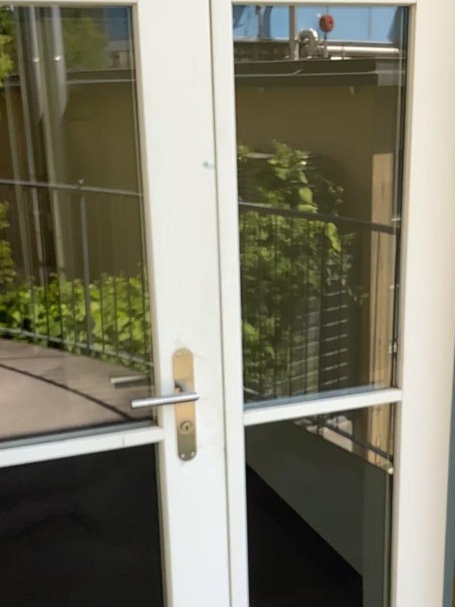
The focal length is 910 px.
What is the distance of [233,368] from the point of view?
1.79m

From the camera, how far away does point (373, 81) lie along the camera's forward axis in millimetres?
2653

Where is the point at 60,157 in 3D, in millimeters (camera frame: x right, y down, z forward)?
(-848, -739, 4752)

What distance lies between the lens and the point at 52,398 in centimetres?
179

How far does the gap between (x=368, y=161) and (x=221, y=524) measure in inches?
53.0

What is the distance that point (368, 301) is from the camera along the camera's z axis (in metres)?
2.81

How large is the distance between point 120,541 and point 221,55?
1.98 m

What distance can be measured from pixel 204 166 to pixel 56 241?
10.6 feet

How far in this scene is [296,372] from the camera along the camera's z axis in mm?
2938

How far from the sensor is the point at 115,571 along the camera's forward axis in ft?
9.84

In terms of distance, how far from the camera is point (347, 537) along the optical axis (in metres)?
2.94

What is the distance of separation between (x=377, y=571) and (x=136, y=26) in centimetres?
131

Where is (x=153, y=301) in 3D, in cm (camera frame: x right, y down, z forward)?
(-14, 0, 170)

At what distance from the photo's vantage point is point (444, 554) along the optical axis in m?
2.09

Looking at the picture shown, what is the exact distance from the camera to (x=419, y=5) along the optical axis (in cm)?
173

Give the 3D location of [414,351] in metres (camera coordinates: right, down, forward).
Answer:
(0.39, 0.10, 1.88)
